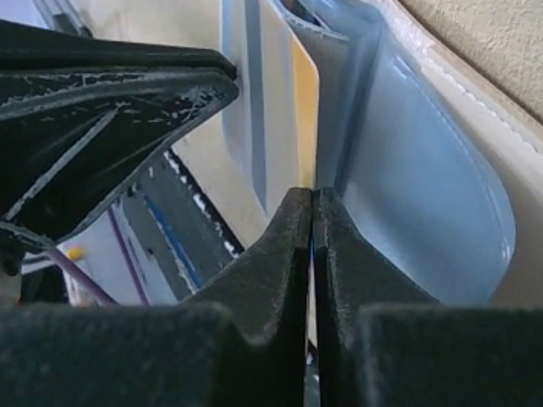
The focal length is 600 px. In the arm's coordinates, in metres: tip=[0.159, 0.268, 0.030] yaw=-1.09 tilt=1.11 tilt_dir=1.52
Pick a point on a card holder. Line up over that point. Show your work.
Card holder: pixel (423, 195)
Going straight down, the gripper lands at: (363, 183)
Gap right in the picture ≈ 0.023 m
Gap up in the picture ≈ 0.007 m
Picture right, in the arm's axes = (cos(yaw), sin(yaw)) = (cos(-1.09), sin(-1.09)) = (0.462, -0.887)
Picture up, in the arm's axes = (-sin(yaw), cos(yaw)) = (0.887, 0.462)
Move = gap right · picture right + gap up · picture up = 0.023 · (0.462, -0.887) + 0.007 · (0.887, 0.462) = (0.017, -0.017) m
Goal = tip + move = (0.159, 0.268) + (0.017, -0.017) = (0.176, 0.251) m
Length of the move = √(0.017² + (-0.017)²) = 0.024 m
Lined up already (within 0.02 m)? 0.024 ≥ 0.02, so no
